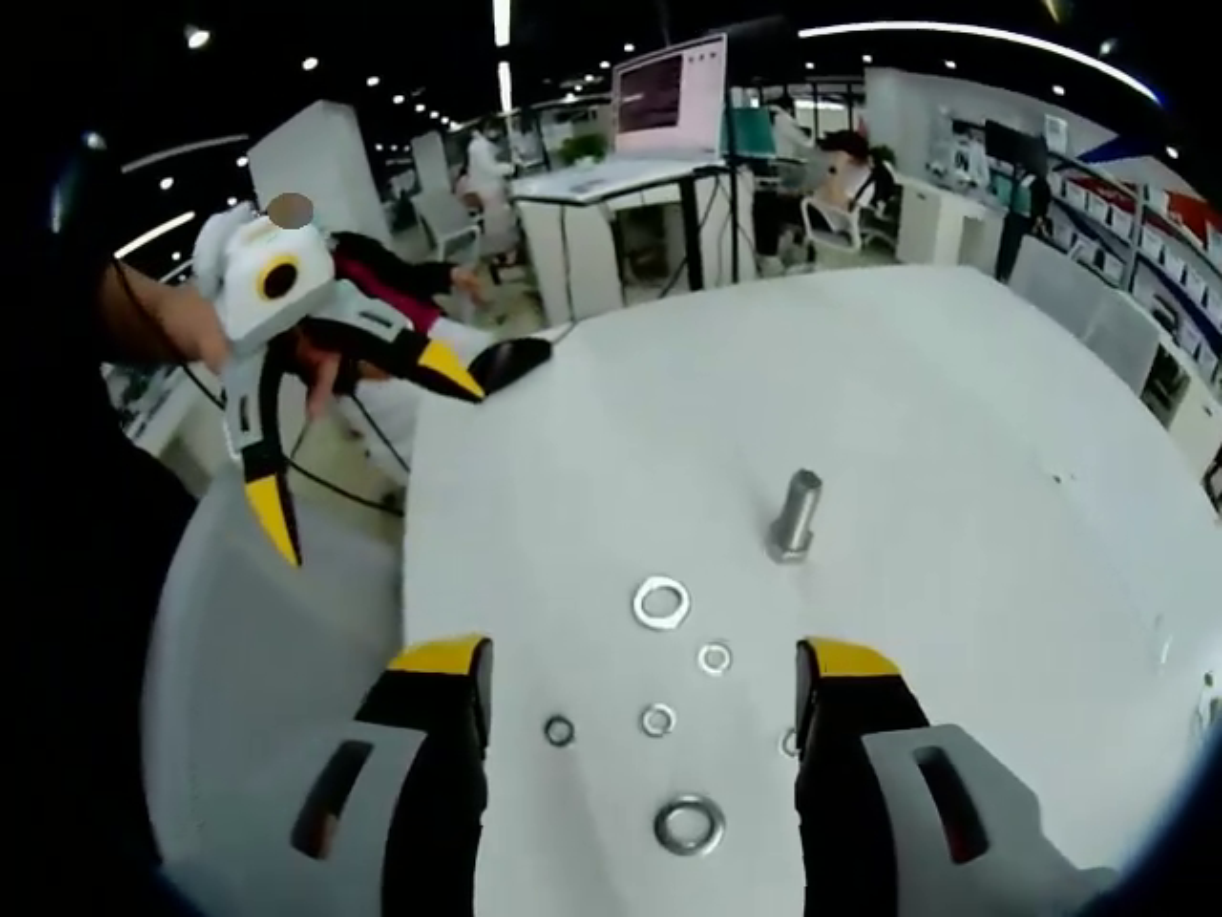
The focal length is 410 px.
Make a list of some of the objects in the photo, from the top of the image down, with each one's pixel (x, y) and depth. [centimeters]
office chair: [455, 234]; 207.7 cm
white desk: [587, 295]; 195.2 cm
silver metal bolt: [791, 535]; 22.5 cm
silver metal nut: [648, 587]; 24.5 cm
silver metal nut: [715, 658]; 20.8 cm
silver metal nut: [657, 719]; 18.8 cm
metal washer: [558, 730]; 18.8 cm

